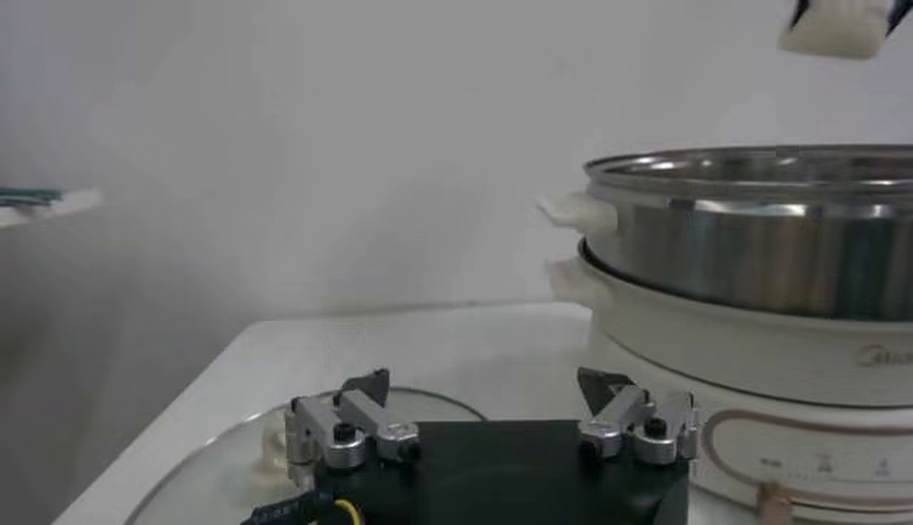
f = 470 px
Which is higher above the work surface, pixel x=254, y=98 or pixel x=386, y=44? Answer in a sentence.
The one that's higher is pixel x=386, y=44.
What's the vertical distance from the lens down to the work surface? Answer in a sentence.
The lens's height over the work surface is 25.9 centimeters.
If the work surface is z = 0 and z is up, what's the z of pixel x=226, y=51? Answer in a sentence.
Measured up from the work surface, pixel x=226, y=51 is at 35.9 centimeters.
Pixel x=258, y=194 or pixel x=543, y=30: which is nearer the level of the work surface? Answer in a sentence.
Of pixel x=258, y=194 and pixel x=543, y=30, pixel x=258, y=194 is lower.
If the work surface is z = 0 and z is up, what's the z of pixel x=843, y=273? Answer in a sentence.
Relative to the work surface, the height of pixel x=843, y=273 is 17.6 centimeters.
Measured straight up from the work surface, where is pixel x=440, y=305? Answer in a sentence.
Measured up from the work surface, pixel x=440, y=305 is at 0.0 centimeters.
